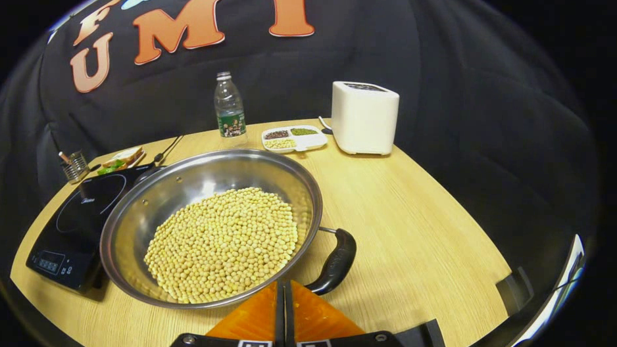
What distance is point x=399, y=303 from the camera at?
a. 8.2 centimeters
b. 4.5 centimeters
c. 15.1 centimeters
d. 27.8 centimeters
c

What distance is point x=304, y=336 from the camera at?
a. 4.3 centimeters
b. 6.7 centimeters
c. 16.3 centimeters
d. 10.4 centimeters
b

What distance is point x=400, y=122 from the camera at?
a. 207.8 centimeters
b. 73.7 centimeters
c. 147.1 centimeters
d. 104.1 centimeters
b

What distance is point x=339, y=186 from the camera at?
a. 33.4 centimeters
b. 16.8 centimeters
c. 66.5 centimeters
a

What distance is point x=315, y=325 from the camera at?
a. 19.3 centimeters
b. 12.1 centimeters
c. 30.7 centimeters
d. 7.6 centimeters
d

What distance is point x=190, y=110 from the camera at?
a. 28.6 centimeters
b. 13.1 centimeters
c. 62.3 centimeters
c

